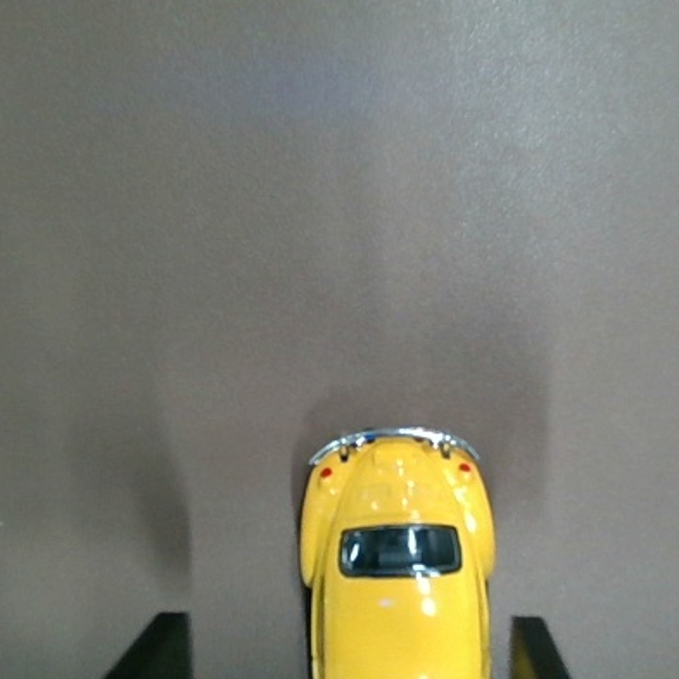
How much lateral travel brings the tool tip in line with the car at <399, 638>? Use centimeters. Digits only. Positive means left.
Answer: -1
In the wrist-mounted camera's frame, is an up or a down shift needed to point at the car at <399, 638>?
Answer: up
